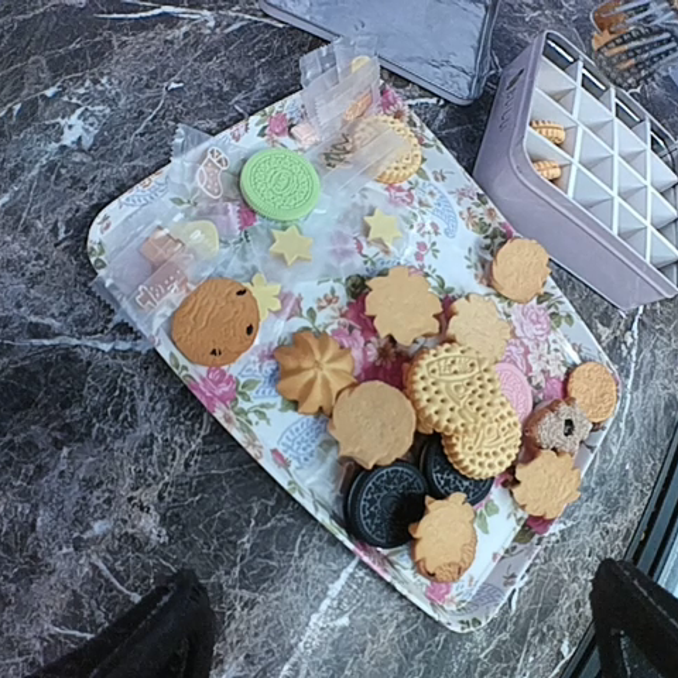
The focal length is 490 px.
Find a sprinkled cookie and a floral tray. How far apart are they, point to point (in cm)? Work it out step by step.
Sprinkled cookie: pixel (215, 324), depth ≈ 21.5 cm
Floral tray: pixel (456, 232), depth ≈ 30.1 cm
Gap in the image plane ≈ 13.7 cm
Depth gap = 30.1 − 21.5 = 8.6 cm
Distance = √(gap in the image plane² + depth gap²) = √(13.7² + 8.6²) = 16.2 cm
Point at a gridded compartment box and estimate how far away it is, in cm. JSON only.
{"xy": [610, 219], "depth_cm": 31.2}
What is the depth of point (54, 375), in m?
0.19
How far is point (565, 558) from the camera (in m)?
0.29
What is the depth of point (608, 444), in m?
0.33
